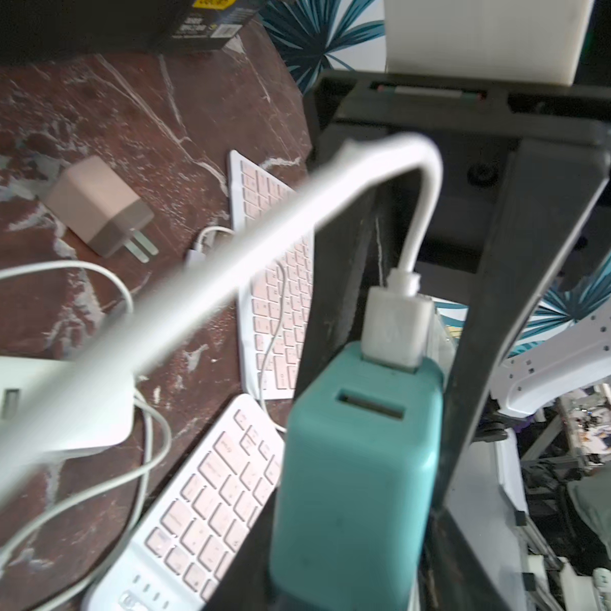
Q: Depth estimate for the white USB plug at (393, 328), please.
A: 7.7 cm
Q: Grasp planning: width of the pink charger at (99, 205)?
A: 4.4 cm
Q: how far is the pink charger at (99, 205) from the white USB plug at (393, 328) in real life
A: 20.7 cm
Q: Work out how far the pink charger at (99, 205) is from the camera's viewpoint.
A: 20.0 cm
